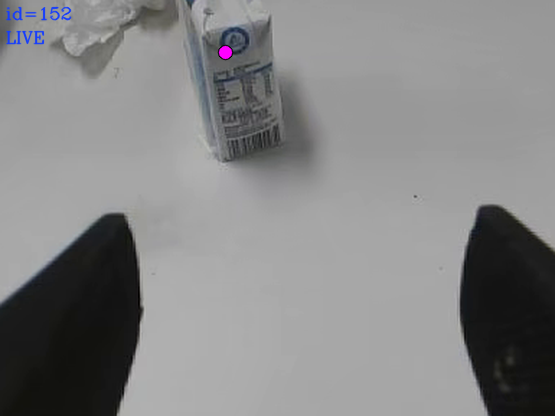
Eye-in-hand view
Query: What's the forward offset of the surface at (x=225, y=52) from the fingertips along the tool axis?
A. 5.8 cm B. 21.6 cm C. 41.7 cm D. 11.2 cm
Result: B.
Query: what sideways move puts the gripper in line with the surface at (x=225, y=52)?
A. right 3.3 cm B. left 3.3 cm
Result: B.
